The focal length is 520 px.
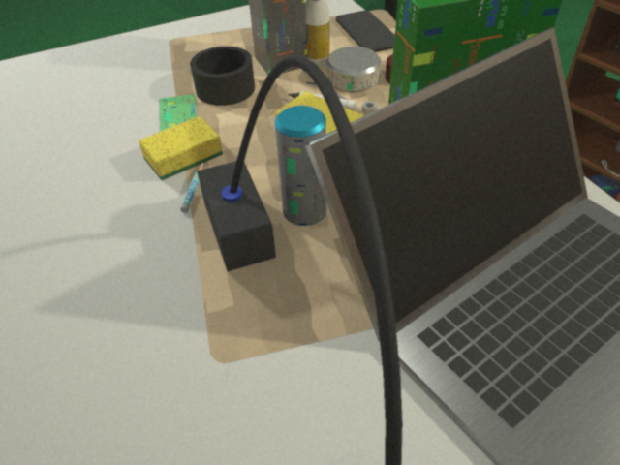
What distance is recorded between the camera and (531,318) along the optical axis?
19.70 inches

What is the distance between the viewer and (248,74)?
0.78m

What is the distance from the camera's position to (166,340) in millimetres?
510

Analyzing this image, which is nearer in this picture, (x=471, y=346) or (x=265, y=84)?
(x=265, y=84)

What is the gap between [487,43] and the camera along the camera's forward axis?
1.935 ft

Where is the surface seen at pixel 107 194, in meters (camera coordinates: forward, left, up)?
(0.659, 0.256, 0.048)

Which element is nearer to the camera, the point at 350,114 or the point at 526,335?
the point at 526,335

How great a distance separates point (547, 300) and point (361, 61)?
0.46 meters

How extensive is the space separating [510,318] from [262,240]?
0.26 meters

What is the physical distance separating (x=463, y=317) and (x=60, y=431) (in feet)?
1.24

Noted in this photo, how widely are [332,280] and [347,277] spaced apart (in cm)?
1.6

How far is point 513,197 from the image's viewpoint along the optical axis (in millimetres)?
552

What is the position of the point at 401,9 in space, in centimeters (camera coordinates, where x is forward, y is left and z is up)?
(57.7, -10.1, 24.6)

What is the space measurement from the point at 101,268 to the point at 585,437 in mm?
493

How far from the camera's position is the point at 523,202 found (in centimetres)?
56.0

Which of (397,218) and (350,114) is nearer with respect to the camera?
(397,218)

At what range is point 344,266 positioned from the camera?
56.7cm

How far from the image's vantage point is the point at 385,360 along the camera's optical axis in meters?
0.24

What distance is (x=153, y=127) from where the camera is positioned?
29.77 inches

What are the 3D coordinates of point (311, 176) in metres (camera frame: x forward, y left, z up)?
(0.554, -0.002, 0.059)

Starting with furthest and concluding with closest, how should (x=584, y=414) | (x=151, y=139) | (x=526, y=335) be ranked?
(x=151, y=139) > (x=526, y=335) > (x=584, y=414)

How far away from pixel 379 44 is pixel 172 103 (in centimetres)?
36.2

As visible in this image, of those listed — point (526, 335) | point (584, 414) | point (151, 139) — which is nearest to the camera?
point (584, 414)
